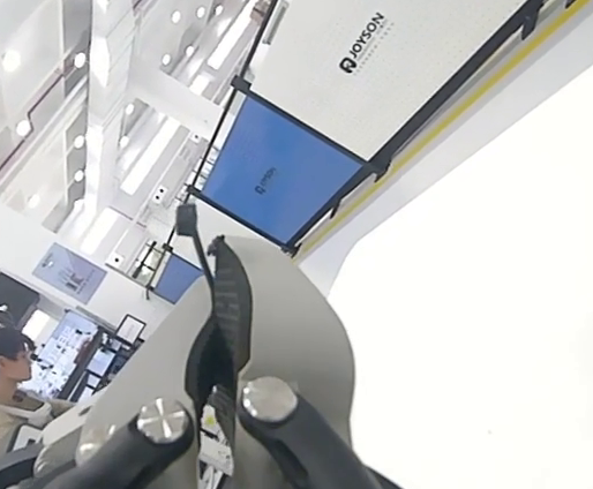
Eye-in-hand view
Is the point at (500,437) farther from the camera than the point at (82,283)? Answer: No
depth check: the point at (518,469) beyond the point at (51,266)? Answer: No
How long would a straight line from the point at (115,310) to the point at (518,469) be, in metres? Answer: Roughly 3.74 m
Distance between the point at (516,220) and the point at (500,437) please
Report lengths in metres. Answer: Roughly 0.17 m
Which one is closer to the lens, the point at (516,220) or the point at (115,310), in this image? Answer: The point at (516,220)
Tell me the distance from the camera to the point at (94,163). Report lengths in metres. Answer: Roughly 5.72 m
